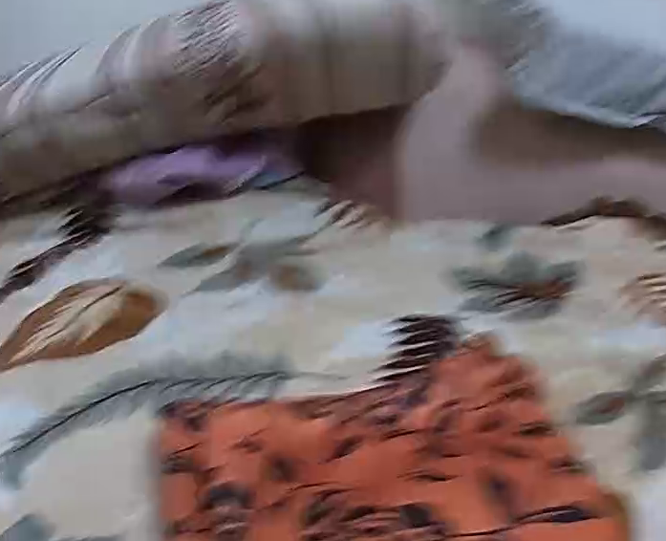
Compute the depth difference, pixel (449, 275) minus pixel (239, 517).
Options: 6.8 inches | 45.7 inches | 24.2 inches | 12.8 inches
12.8 inches
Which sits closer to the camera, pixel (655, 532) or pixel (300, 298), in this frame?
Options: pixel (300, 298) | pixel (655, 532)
pixel (655, 532)
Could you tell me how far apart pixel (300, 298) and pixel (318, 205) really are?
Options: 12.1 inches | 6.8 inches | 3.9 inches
6.8 inches
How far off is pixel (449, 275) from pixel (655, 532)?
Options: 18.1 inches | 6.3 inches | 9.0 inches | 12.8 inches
12.8 inches
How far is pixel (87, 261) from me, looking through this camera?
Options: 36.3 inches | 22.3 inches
22.3 inches
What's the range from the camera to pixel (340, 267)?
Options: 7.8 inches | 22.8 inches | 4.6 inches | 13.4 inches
22.8 inches
